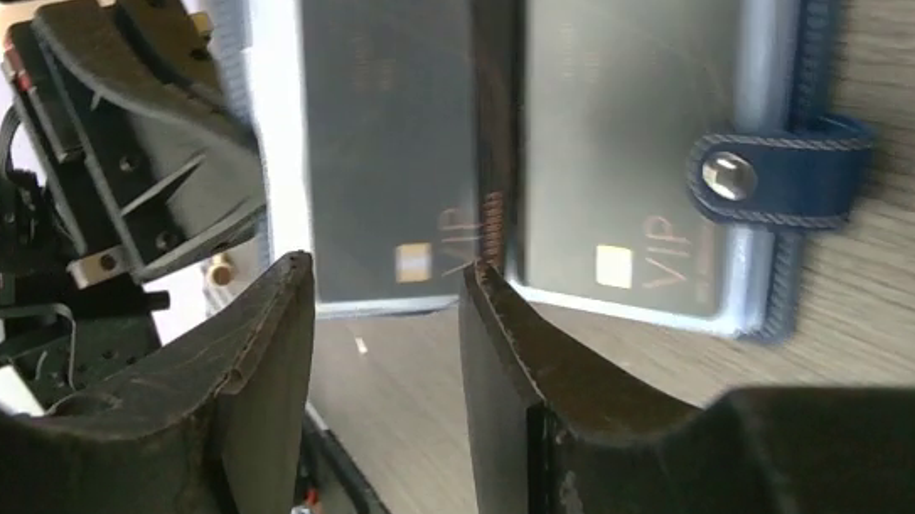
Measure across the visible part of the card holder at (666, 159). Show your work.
True size: about 14.0 cm
Edges: (263, 148), (861, 125)
Size in the image = sqrt((861 - 263)^2 + (148 - 125)^2) = 598 px
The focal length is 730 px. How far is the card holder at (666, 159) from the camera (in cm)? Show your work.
Depth = focal length * true size / size in the image = 730 * 14.0 / 598 = 17.1 cm
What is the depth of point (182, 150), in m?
0.226
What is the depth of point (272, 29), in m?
0.181
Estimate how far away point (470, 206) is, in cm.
19.5
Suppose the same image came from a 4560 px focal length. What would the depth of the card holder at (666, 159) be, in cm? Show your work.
Depth = focal length * true size / size in the image = 4560 * 14.0 / 598 = 106.8 cm
